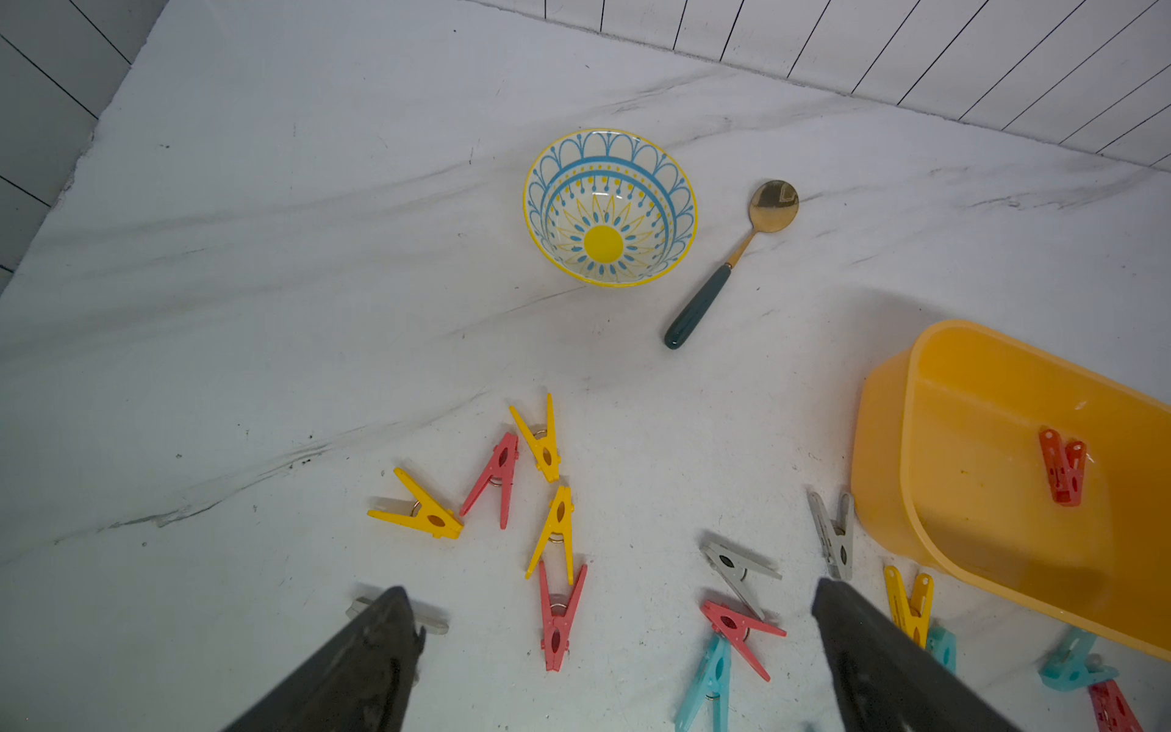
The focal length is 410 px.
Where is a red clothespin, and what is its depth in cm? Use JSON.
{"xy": [729, 623], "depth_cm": 26.5}
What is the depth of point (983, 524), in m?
0.315
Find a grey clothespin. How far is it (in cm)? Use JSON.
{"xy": [729, 562], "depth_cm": 27.5}
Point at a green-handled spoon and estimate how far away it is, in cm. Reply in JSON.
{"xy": [774, 199], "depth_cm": 34.9}
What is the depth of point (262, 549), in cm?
24.0
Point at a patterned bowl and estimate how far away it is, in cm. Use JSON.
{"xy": [607, 189], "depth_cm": 32.4}
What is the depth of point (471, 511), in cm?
26.3
